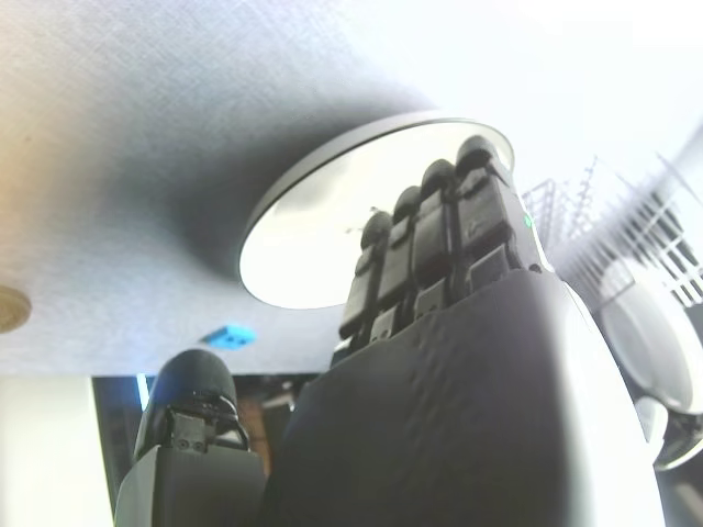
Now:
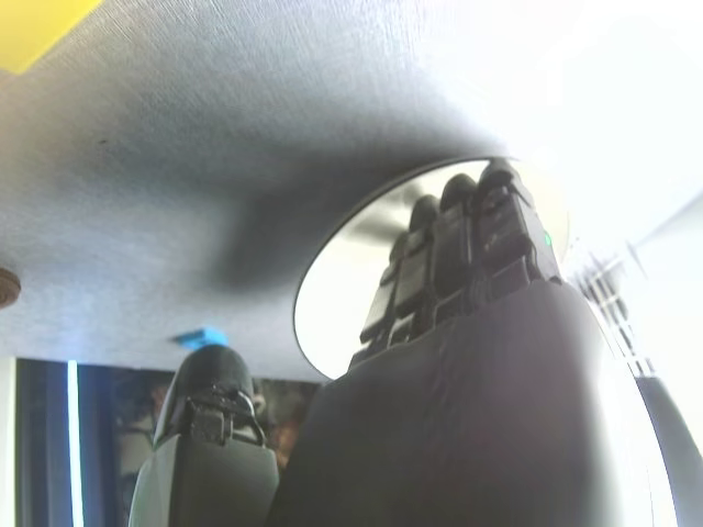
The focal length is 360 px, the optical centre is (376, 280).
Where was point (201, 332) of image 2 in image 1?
[225, 329]
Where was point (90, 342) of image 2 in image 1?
[124, 352]
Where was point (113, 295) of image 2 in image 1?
[121, 301]
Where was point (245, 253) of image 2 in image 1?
[223, 236]
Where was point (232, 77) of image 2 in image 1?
[109, 42]
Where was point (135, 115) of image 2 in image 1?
[40, 105]
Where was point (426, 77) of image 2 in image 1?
out of view
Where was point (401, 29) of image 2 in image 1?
out of view
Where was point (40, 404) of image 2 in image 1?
[119, 424]
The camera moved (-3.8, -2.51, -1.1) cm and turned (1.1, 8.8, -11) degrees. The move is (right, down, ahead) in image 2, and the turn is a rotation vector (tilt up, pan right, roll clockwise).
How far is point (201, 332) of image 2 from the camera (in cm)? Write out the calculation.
In image 1: (225, 329)
Lens distortion: small
Without the rotation = (225, 329) rotated by (-1.1, -8.8, 11) degrees = (147, 303)
Parallax in x = 147 - 201 = -54 px
Pixels from centre = 147 - 376 = -229 px
Depth = (focal length * move right - pixels from centre * move ahead) / parallax = (360 * (-3.8) - (-229) * (-1.1)) / (-54) = (-1368 - 251.9) / (-54) = -1619.9 / (-54) = 30.0 cm
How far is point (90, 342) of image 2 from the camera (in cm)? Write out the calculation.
In image 1: (124, 352)
Lens distortion: small
Without the rotation = (124, 352) rotated by (-1.1, -8.8, 11) degrees = (18, 307)
Parallax in x = 18 - 90 = -72 px
Pixels from centre = 18 - 376 = -358 px
Depth = (focal length * move right - pixels from centre * move ahead) / parallax = (360 * (-3.8) - (-358) * (-1.1)) / (-72) = (-1368 - 393.8) / (-72) = -1761.8 / (-72) = 24.5 cm
